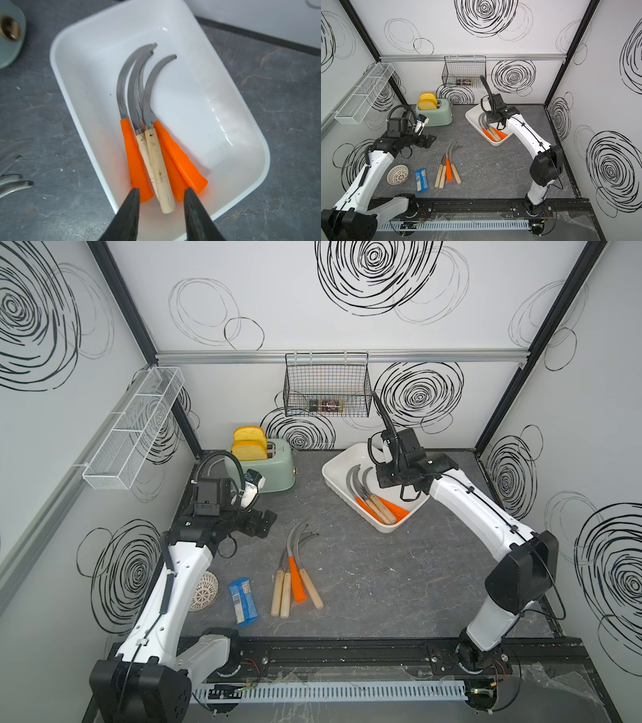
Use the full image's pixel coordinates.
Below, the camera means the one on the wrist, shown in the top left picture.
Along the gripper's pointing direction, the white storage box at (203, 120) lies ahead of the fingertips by 193mm.
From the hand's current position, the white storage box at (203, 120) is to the right.
